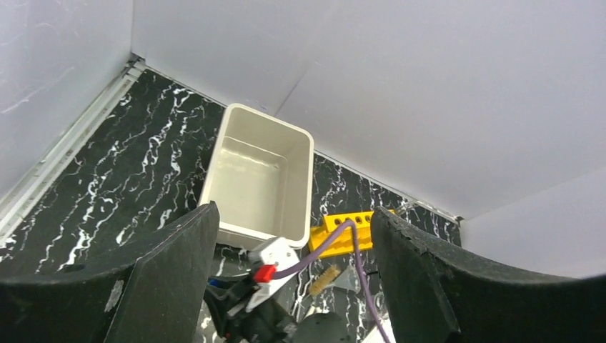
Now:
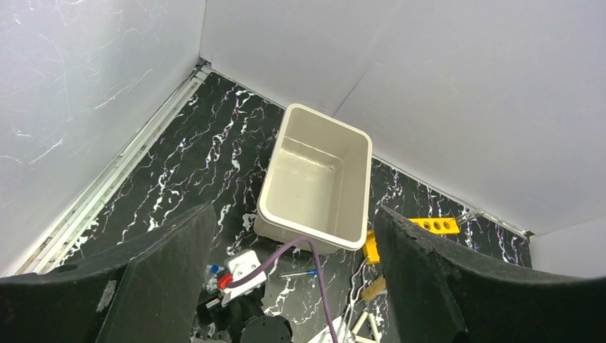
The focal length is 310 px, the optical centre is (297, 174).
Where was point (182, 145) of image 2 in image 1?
[115, 149]
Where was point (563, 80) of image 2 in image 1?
[480, 81]
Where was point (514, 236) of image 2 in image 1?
[447, 221]
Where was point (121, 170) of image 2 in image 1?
[43, 179]
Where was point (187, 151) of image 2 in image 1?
[121, 155]
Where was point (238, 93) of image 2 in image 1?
[176, 91]
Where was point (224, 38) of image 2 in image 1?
[157, 34]
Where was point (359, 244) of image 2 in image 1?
[304, 242]
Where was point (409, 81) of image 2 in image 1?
[347, 80]
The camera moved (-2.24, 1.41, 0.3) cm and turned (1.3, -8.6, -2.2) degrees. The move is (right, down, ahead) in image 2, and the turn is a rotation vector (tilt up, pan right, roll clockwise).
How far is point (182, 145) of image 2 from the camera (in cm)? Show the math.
In image 1: (115, 149)
Lens distortion: small
With the camera's turn undone = (115, 149) rotated by (-1.3, 8.6, 2.2) degrees = (174, 152)
Shift in x = 174 - 182 = -8 px, too small to triangulate
Depth by eye ≈ 69.4 cm
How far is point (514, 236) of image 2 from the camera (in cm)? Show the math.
In image 1: (447, 221)
Lens distortion: small
With the camera's turn undone = (447, 221) rotated by (-1.3, 8.6, 2.2) degrees = (508, 240)
Shift in x = 508 - 514 = -6 px, too small to triangulate
Depth by eye ≈ 97.0 cm
